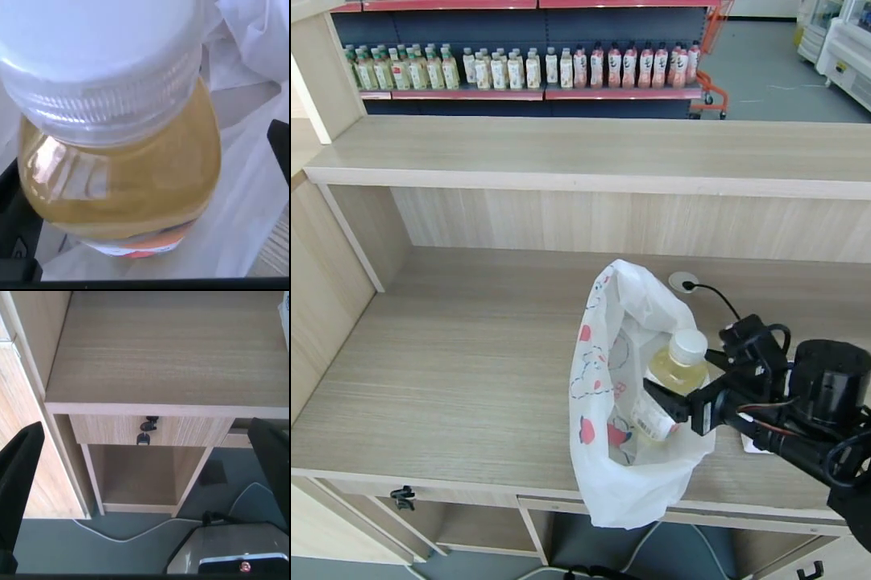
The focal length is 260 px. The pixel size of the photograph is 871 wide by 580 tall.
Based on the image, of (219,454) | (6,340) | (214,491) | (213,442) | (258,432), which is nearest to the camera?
(258,432)

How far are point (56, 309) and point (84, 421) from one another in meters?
0.207

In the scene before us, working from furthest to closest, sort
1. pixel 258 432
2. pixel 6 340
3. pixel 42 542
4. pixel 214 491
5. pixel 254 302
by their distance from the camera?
pixel 214 491
pixel 42 542
pixel 254 302
pixel 6 340
pixel 258 432

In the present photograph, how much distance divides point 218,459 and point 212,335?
2.441 ft

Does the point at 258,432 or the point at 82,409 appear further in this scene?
the point at 82,409

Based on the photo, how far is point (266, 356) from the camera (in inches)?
19.38

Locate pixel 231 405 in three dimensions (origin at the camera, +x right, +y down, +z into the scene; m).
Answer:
(0.131, -0.045, 0.417)

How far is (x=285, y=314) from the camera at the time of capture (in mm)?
498

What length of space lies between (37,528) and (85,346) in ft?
2.458

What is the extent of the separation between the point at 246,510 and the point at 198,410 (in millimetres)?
778

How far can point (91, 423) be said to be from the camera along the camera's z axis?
1.535 ft

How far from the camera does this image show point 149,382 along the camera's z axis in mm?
433

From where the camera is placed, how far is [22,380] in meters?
0.358

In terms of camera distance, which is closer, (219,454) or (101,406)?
(101,406)

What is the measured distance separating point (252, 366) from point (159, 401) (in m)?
0.184

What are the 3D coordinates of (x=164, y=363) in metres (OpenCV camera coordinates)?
(0.032, -0.123, 0.461)

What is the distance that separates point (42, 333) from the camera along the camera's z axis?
0.393 metres

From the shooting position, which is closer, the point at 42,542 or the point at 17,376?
the point at 17,376

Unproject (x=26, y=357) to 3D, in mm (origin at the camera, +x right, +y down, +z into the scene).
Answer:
(-160, -104, 344)

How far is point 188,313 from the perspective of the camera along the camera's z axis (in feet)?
1.815

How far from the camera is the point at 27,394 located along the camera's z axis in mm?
381

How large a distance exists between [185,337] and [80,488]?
1.553 feet

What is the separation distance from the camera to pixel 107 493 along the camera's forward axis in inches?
36.59
